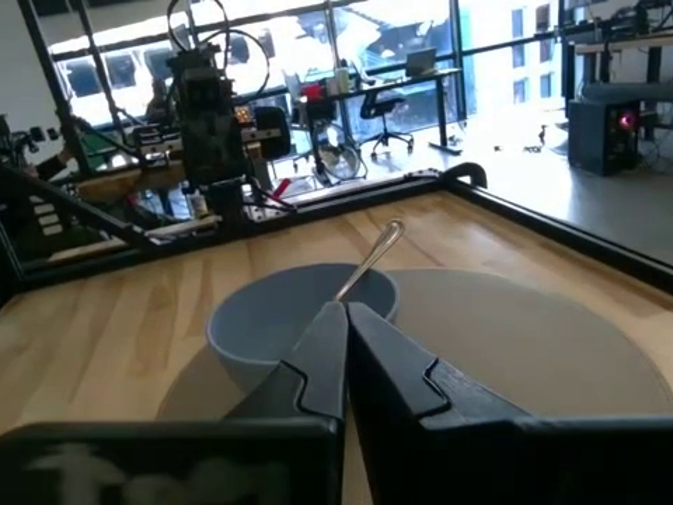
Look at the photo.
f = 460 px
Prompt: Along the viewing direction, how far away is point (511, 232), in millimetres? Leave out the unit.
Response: 589

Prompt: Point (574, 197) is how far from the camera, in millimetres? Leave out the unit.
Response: 2967

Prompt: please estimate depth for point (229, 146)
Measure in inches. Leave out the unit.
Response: 21.6

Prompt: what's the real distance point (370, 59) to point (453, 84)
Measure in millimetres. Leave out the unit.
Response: 933

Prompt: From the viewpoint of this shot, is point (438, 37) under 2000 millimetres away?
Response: No.

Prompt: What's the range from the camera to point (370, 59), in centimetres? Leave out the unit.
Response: 462.4

